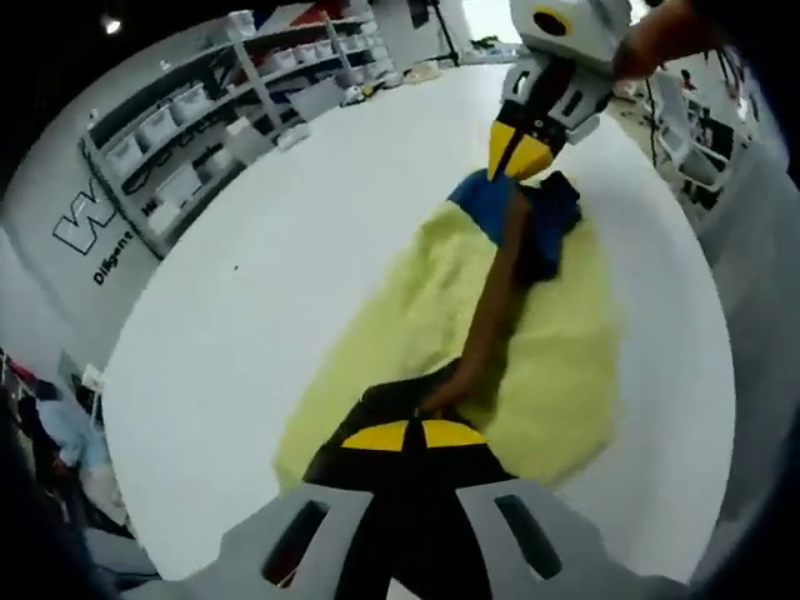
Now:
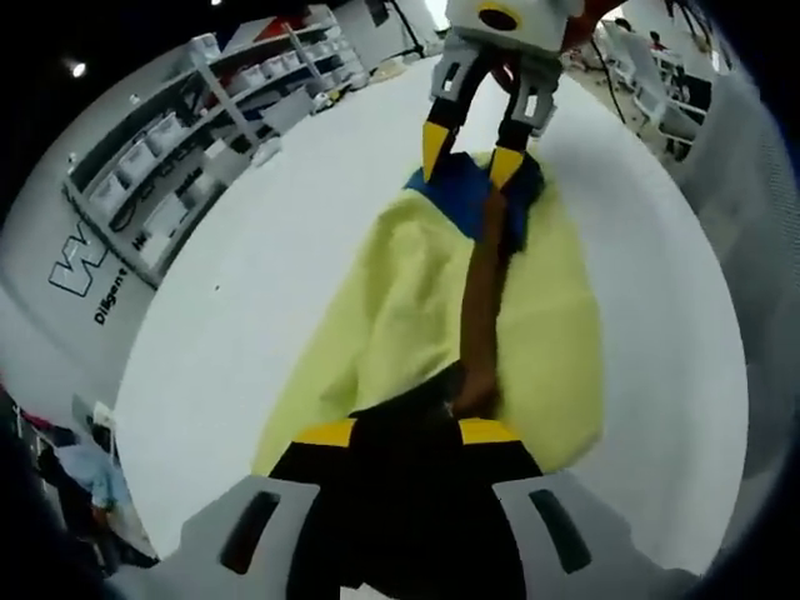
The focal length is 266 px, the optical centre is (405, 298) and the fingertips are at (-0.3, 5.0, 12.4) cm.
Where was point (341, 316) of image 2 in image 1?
[378, 321]
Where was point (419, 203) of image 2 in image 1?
[461, 218]
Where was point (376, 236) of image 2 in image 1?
[418, 246]
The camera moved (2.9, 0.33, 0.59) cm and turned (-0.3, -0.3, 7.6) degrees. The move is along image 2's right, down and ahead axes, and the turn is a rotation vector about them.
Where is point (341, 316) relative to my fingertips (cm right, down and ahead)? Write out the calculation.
Same point in image 1: (378, 321)
Lens distortion: small
With the camera's turn undone = (378, 321) rotated by (0.3, 0.3, -7.6) degrees = (383, 323)
Disparity in x = 383 - 341 = 42 px
Pixels from centre = 383 - 405 = -22 px
Depth = (focal length * move right - pixels from centre * move ahead) / disparity = (266 * 2.9 - (-22) * 0.59) / 42 = (771.4 - (-12.98)) / 42 = 784.38 / 42 = 18.7 cm
Right of the camera = (x - centre x) * depth / focal length = (341 - 405) * 18.7 / 266 = -4.5 cm
Down from the camera = (y - centre y) * depth / focal length = (316 - 298) * 18.7 / 266 = 1.3 cm
Offset = (right, down, depth) - fingertips = (-4.5, 1.3, 18.7) - (-0.3, 5.0, 12.4) = (-4.2, -3.7, 6.3) cm
Between the fingers? no
